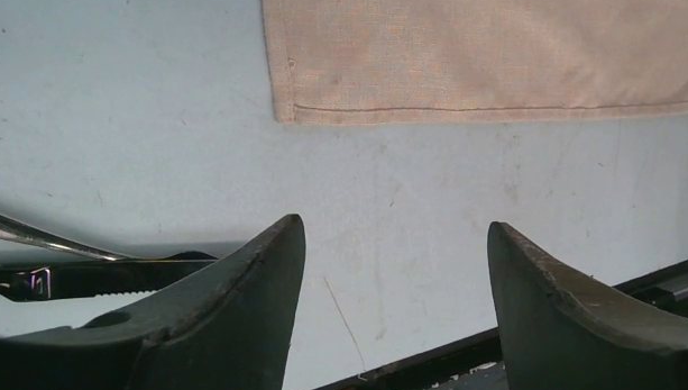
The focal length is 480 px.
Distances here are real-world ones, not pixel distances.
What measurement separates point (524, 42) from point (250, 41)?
0.610 ft

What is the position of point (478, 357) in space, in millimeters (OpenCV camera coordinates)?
(104, 125, 367)

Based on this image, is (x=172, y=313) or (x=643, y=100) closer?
(x=172, y=313)

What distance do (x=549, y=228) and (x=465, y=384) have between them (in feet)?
0.445

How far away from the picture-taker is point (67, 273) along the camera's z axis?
0.787 ft

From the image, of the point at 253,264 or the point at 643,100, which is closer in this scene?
the point at 253,264

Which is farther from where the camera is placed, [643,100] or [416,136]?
[643,100]

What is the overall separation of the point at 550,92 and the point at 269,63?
205 mm

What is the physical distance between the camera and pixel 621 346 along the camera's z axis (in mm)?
58

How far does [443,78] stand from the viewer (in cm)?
30.0

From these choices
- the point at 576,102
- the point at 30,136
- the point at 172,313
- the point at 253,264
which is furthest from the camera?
the point at 576,102

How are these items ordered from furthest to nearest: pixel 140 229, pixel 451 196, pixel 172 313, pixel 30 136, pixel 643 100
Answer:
1. pixel 643 100
2. pixel 451 196
3. pixel 140 229
4. pixel 30 136
5. pixel 172 313

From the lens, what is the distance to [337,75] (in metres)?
0.273

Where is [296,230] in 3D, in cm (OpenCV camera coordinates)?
(-1.3, 1.0, 14.4)

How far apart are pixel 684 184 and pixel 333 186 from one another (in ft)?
1.162

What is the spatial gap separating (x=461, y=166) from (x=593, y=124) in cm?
12.9

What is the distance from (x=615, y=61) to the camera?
353 millimetres

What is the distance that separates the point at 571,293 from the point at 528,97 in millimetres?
274

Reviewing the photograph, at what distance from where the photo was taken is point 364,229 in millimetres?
302

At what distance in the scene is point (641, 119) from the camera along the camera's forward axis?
380mm

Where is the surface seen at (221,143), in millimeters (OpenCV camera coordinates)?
(-63, -27, 259)

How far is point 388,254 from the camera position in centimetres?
31.3

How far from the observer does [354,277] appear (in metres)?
0.307
